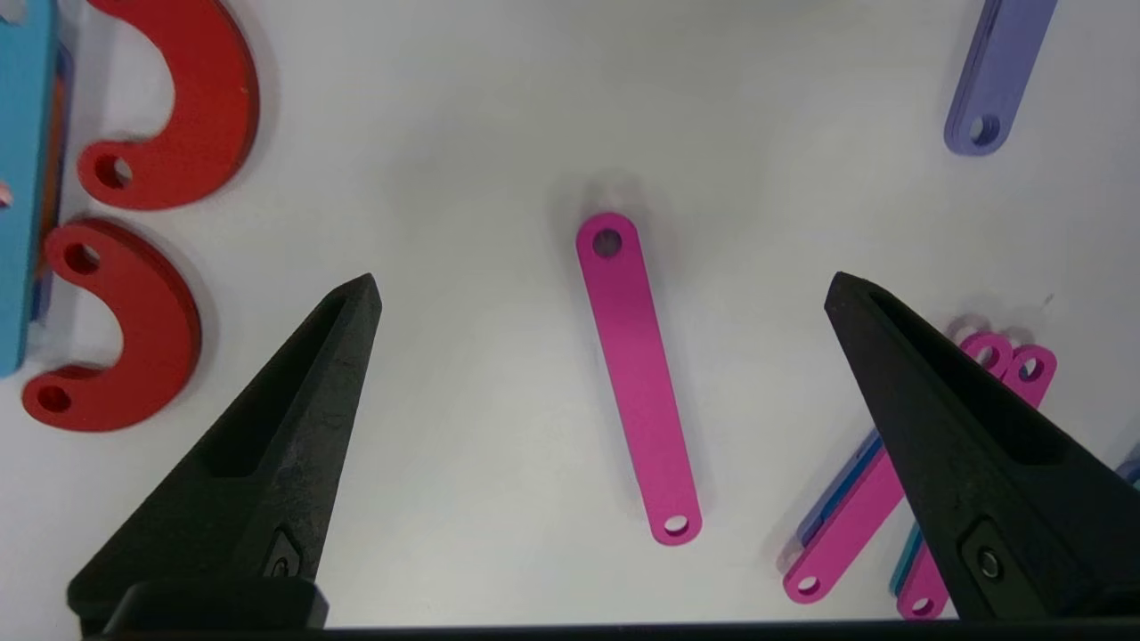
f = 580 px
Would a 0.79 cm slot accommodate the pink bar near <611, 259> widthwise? no
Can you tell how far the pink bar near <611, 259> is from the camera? 18.3 cm
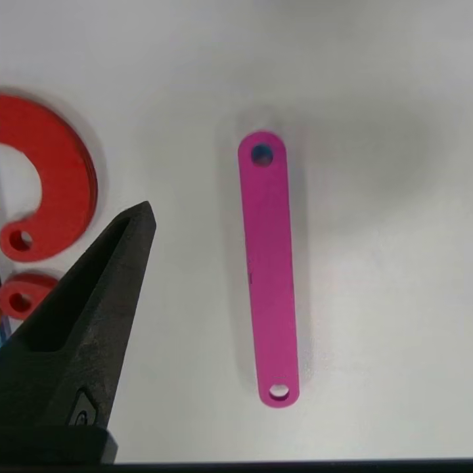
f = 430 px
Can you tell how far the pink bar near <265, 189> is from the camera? 17.6 cm
